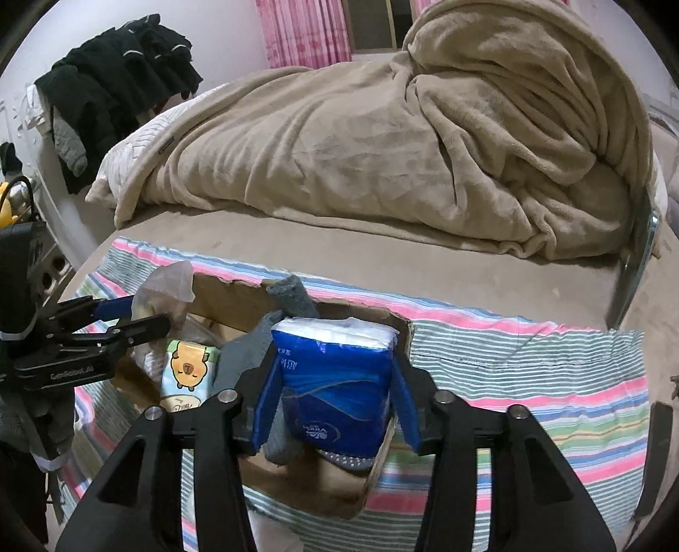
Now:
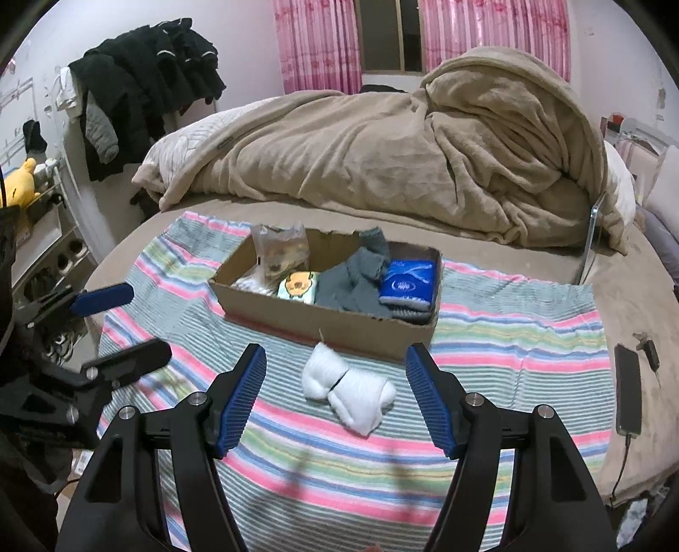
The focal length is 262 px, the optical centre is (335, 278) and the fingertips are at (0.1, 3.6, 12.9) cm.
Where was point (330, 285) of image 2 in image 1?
[230, 372]
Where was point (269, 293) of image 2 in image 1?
[154, 372]
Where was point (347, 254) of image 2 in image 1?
[258, 318]
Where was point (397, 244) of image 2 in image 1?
[334, 307]
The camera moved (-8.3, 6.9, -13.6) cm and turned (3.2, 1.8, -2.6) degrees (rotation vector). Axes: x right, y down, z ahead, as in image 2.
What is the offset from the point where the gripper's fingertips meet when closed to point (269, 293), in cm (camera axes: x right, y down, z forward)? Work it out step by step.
Same point in image 1: (154, 372)
Lens distortion: too large to triangulate
Depth by eye: about 30.8 cm
Right of the camera = (x - centre x) * depth / focal length = (269 - 335) * 30.8 / 262 = -7.8 cm
Down from the camera = (y - centre y) * depth / focal length = (293 - 278) * 30.8 / 262 = 1.8 cm
Offset = (right, down, depth) - fingertips = (-7.8, 1.8, 30.8) - (0.1, 3.6, 12.9) = (-7.9, -1.8, 17.9) cm
Would closing now pinch that exact spot? no
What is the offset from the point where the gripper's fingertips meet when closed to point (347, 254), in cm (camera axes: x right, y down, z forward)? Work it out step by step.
Same point in image 1: (258, 318)
Lens distortion: small
With the camera's turn undone = (258, 318) rotated by (-3.2, -1.8, 2.6) degrees = (246, 330)
Disparity in x = 246 - 347 = -101 px
Pixels from centre = 246 - 335 = -89 px
Depth = (focal length * move right - pixels from centre * move ahead) / disparity = (262 * (-8.3) - (-89) * (-13.6)) / (-101) = (-2174.6 - 1210.4) / (-101) = -3385 / (-101) = 33.5 cm
Right of the camera = (x - centre x) * depth / focal length = (347 - 335) * 33.5 / 262 = 1.5 cm
Down from the camera = (y - centre y) * depth / focal length = (254 - 278) * 33.5 / 262 = -3.1 cm
Offset = (right, down, depth) - fingertips = (1.5, -3.1, 33.5) - (0.1, 3.6, 12.9) = (1.4, -6.7, 20.6) cm
Would closing now pinch that exact spot? no
